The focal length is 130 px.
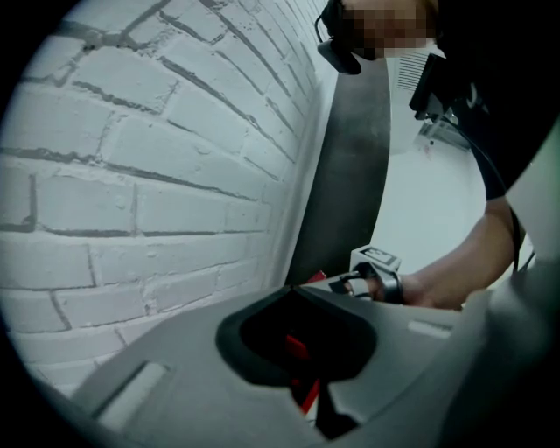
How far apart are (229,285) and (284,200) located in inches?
9.54

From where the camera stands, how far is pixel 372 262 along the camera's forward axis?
0.152 m

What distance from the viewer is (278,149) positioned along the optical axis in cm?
26.5

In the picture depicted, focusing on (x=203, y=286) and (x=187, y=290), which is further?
(x=203, y=286)

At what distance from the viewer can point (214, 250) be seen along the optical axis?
20.3 centimetres

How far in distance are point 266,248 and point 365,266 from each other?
235 mm

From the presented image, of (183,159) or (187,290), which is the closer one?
(183,159)

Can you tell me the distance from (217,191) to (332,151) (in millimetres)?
345

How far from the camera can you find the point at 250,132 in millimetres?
193

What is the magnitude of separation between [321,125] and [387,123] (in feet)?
0.661

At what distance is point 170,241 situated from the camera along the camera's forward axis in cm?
13.7

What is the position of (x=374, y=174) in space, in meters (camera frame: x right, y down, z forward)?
(0.247, -0.130, 0.297)

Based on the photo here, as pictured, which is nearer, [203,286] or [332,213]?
[203,286]

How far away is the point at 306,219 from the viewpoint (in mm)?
391

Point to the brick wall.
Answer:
(131, 175)

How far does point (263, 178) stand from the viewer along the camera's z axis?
255 millimetres

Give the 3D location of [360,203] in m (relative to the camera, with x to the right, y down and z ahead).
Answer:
(0.207, -0.053, 0.317)

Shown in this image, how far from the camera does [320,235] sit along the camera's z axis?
0.368m
